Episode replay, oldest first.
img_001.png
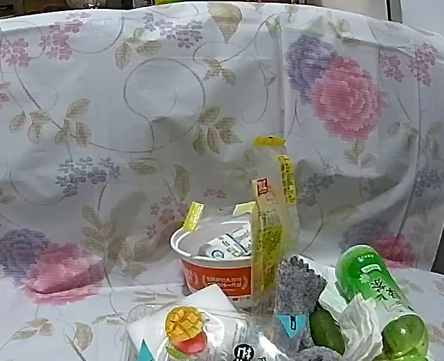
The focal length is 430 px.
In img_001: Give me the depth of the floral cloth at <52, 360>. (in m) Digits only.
0.398
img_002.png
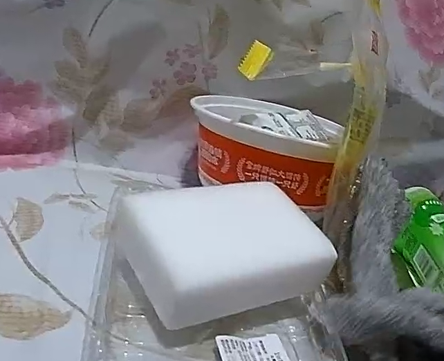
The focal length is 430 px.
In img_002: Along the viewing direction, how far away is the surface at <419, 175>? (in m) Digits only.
0.495
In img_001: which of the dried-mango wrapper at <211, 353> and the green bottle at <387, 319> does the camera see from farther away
green bottle
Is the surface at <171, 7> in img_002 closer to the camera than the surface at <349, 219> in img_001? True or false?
True
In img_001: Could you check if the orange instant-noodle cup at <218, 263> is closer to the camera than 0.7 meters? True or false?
True
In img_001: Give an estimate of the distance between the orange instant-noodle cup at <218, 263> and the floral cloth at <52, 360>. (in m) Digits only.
0.208
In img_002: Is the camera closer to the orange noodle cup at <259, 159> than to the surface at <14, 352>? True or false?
False
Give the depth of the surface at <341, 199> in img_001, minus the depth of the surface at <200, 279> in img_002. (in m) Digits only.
0.412
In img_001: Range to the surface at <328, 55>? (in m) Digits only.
0.558
